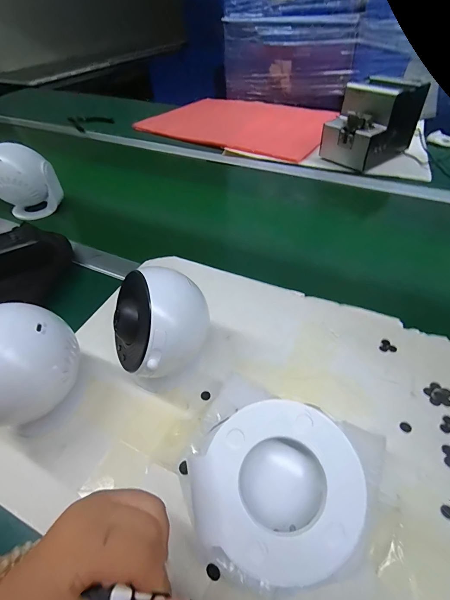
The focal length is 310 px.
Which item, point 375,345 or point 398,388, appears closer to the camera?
point 398,388

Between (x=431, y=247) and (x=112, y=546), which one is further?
(x=431, y=247)

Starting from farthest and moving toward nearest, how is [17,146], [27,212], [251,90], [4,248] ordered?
[251,90], [27,212], [17,146], [4,248]

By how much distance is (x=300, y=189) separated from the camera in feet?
3.829

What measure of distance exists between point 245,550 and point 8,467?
24.9 centimetres

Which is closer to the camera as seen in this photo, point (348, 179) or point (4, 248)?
point (4, 248)

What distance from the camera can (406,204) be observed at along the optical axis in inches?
43.29

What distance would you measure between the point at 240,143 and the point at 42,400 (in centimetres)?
90.5

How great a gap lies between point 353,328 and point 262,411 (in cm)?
24.3

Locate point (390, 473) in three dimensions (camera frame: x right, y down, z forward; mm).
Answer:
(144, 151, 273)

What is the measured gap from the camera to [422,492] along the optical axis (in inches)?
10.35

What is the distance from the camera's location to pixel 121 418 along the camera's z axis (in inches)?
12.82

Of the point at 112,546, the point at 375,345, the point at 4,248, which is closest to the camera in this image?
the point at 112,546

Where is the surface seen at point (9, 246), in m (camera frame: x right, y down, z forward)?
(-0.303, -0.075, 0.441)

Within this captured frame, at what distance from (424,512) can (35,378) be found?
336 mm

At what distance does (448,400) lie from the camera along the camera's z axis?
0.320m

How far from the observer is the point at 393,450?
28.7cm

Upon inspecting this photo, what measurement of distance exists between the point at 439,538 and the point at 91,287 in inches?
19.72

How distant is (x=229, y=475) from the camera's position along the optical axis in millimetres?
174

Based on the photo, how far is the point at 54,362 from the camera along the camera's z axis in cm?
26.7

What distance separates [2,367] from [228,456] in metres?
0.196

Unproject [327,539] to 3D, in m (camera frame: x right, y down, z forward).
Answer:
(0.052, 0.122, 0.159)

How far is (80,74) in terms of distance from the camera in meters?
1.567
